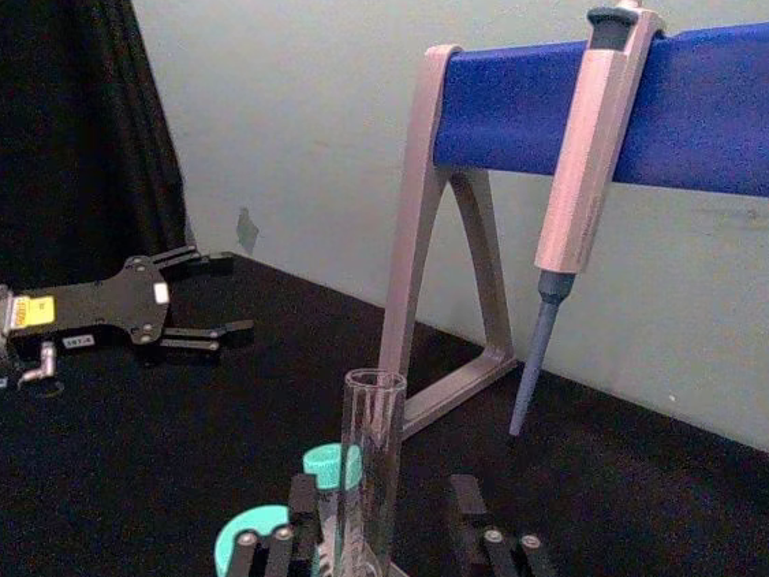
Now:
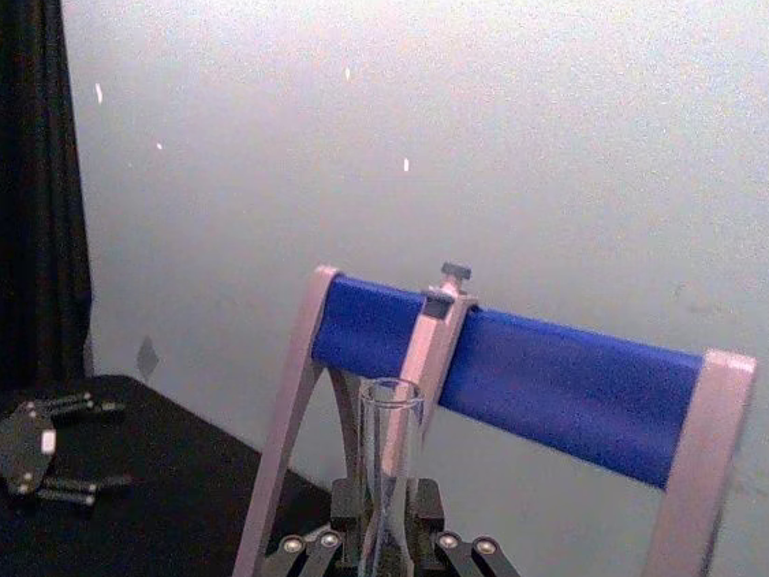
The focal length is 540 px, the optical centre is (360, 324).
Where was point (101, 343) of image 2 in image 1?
[200, 226]
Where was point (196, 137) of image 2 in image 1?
out of view
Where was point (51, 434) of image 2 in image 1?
[162, 285]
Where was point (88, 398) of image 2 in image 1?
[192, 250]
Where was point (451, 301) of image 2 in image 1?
[632, 20]
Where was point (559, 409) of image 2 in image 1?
out of view
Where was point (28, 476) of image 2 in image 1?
[147, 327]
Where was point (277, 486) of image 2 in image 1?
[409, 322]
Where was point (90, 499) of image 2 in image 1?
[214, 345]
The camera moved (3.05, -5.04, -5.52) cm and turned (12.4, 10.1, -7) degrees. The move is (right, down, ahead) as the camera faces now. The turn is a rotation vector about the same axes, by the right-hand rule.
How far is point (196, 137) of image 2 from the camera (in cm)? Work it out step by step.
Match in image 1: out of view, so can't triangulate
Depth by eye ≈ 70.1 cm
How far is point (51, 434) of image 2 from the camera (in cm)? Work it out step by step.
Match in image 1: (162, 285)
Lens distortion: small
Without the rotation = (162, 285) rotated by (-12.4, -10.1, 7) degrees = (44, 372)
Shift in y = 372 - 434 = -62 px
Pixels from centre = 372 - 324 = 48 px
Depth = (focal length · move down - pixels from centre · move ahead) / shift = (540 · (-5.04) - 48 · (-5.52)) / (-62) = (-2721.6 - (-264.96)) / (-62) = -2456.64 / (-62) = 39.6 cm
